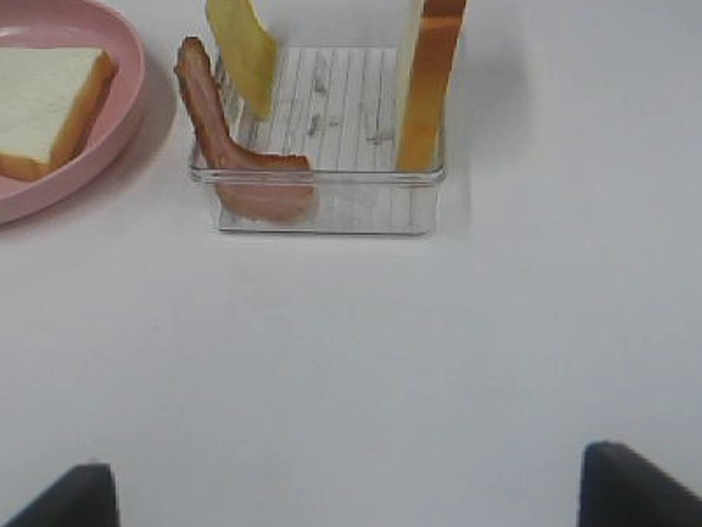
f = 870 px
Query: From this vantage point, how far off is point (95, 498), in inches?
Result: Around 4.1 in.
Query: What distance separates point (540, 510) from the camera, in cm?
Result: Roughly 36.6 cm.
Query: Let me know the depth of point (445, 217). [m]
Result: Approximately 0.483 m.
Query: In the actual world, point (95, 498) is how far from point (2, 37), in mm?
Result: About 562 mm, straight-line.
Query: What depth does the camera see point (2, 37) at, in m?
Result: It's 0.596 m away.
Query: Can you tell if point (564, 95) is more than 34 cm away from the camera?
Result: Yes.
